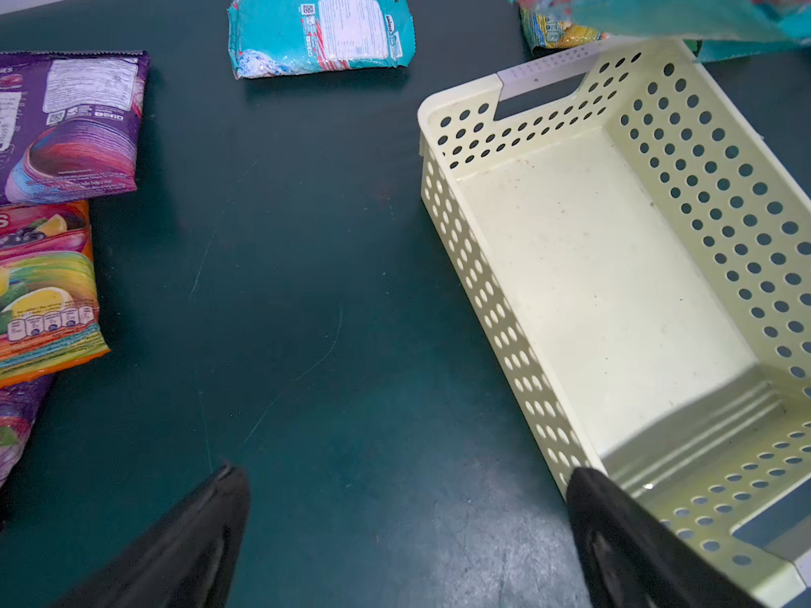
Before approaching the basket at pixel (716, 173), how far must I move horizontally and vertically to be lined up? Reply in plain English.
Answer:
Slide 21.6 cm right and 5.2 cm up.
Forward gap along the gripper's axis between gripper tips and the basket at pixel (716, 173)? Reply in plain English.
Answer:
That'd be 18.5 cm.
